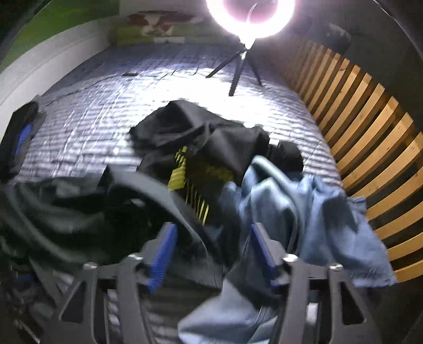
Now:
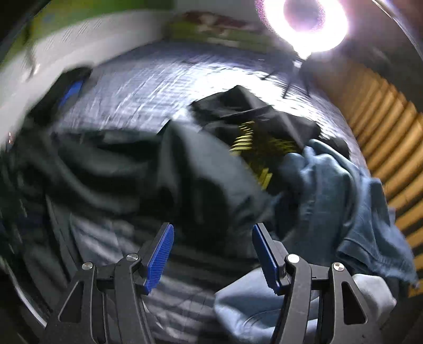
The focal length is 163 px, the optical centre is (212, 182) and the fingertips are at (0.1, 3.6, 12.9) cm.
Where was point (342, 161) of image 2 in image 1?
[284, 186]
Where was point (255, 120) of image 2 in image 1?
[190, 147]
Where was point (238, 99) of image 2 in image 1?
[176, 116]
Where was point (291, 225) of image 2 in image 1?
[235, 255]
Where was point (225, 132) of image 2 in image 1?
[162, 165]
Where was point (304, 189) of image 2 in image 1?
[242, 225]
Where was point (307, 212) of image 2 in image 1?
[246, 247]
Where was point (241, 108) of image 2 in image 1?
[180, 128]
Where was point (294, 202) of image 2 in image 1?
[235, 235]
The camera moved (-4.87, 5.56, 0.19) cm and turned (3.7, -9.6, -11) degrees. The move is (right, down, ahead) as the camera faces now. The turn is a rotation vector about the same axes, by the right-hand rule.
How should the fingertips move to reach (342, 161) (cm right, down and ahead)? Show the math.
In image 1: (284, 186)
Lens distortion: too large to triangulate
Depth by eye ≈ 13.5 cm
Right of the camera ≈ 14.2 cm
Down from the camera ≈ -2.3 cm
From the fingertips = (right, down, depth) - fingertips = (14.2, -2.3, 13.5) - (0.1, 3.6, 12.9) = (14.1, -5.9, 0.6) cm
Between the fingers? no
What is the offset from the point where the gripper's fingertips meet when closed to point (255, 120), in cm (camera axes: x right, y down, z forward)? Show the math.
In image 1: (190, 147)
Lens distortion: too large to triangulate
Depth by eye ≈ 21.7 cm
Right of the camera ≈ 6.3 cm
Down from the camera ≈ -9.0 cm
From the fingertips = (right, down, depth) - fingertips = (6.3, -9.0, 21.7) - (0.1, 3.6, 12.9) = (6.2, -12.6, 8.8) cm
Between the fingers? no
